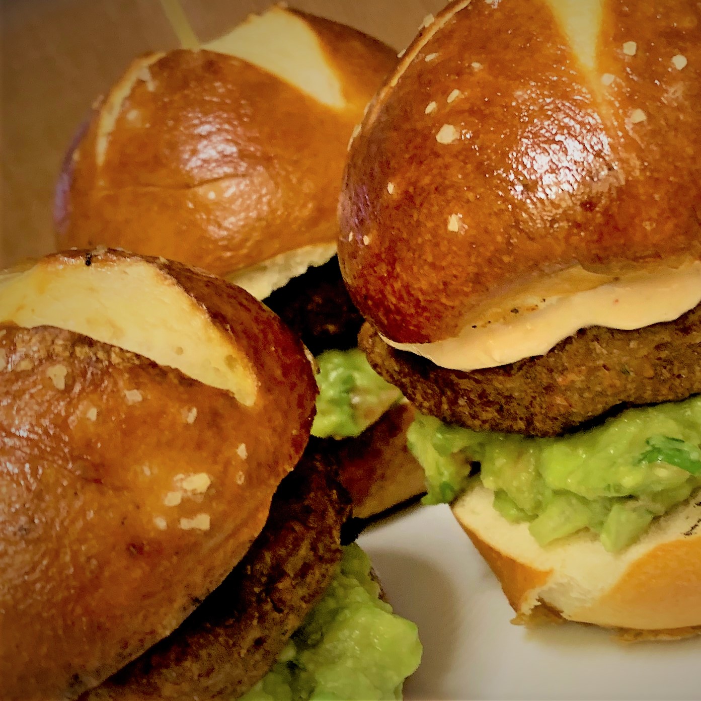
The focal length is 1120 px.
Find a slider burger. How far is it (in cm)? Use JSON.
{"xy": [252, 203], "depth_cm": 20.2}
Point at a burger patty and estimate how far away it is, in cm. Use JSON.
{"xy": [625, 355], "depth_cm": 15.5}
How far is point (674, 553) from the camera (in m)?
0.157
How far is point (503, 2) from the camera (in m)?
0.157
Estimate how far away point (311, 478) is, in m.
0.170
